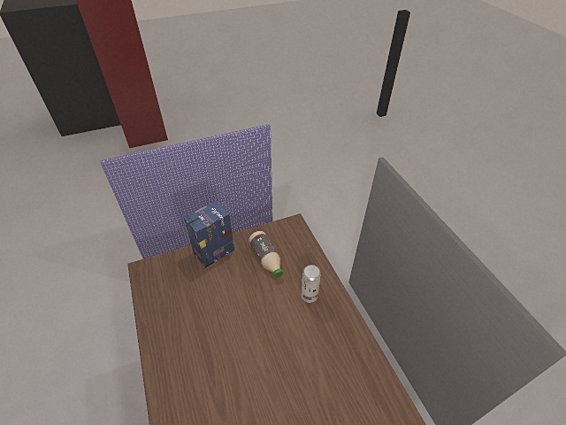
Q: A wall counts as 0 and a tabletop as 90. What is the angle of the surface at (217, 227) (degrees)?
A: 0
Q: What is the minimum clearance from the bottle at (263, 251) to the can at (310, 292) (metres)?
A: 0.079
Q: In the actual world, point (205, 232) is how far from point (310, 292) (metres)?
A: 0.368
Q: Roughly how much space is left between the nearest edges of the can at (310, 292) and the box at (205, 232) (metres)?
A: 0.283
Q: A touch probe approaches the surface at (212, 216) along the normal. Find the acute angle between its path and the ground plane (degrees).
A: 89
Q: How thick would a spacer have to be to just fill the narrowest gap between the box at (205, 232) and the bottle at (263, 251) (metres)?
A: 0.053
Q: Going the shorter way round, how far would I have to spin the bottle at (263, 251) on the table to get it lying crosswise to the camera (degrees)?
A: 63
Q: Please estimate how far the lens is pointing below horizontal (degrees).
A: 46
